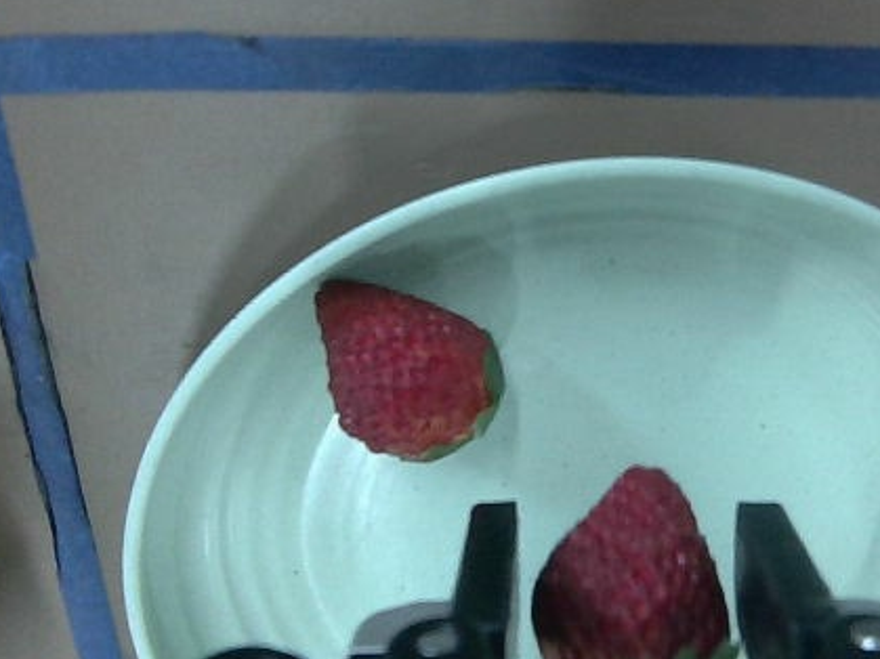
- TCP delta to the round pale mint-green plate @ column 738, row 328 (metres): right: 0.023, up: 0.028, forward: 0.046
